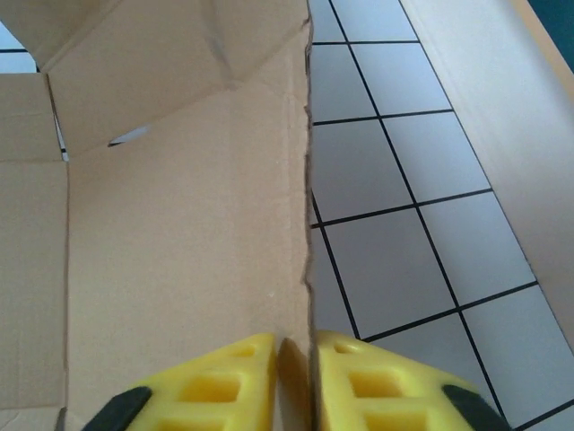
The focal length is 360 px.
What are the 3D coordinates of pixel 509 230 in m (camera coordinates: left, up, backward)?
(-0.224, -0.011, -0.352)

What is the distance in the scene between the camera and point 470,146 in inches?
14.99

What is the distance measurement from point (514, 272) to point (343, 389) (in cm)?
34.3

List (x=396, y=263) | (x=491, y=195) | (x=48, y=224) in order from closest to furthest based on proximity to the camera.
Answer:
(x=48, y=224) → (x=396, y=263) → (x=491, y=195)

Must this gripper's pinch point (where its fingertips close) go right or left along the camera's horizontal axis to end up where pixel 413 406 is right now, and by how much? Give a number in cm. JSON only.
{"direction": "right", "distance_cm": 1.8}

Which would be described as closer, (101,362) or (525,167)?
(101,362)

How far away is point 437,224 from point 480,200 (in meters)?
0.064

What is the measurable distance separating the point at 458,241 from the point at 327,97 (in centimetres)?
18.9

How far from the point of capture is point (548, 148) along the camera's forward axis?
0.308 metres

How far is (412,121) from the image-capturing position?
0.373m

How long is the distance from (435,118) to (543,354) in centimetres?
24.9

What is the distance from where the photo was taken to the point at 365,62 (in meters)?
0.388

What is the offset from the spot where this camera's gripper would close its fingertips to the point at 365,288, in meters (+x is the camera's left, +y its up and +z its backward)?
(-0.063, -0.023, -0.200)

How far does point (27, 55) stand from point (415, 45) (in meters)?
0.398

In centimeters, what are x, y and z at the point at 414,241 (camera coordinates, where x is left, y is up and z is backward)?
(-11.6, -2.1, -32.0)

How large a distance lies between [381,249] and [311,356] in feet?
0.795

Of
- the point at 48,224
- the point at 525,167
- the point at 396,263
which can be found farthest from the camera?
the point at 525,167

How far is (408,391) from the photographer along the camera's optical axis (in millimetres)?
64

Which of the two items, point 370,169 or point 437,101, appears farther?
point 437,101

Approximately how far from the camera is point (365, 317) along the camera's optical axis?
284 mm

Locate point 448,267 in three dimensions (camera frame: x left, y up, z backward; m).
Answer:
(-0.147, -0.043, -0.320)

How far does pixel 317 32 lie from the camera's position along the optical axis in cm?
38.7

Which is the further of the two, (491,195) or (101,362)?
(491,195)

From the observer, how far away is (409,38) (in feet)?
1.382

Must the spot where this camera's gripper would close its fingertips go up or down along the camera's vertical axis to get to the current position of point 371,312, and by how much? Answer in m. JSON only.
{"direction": "down", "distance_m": 0.041}

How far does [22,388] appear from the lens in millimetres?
204

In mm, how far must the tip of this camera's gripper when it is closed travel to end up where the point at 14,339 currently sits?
203
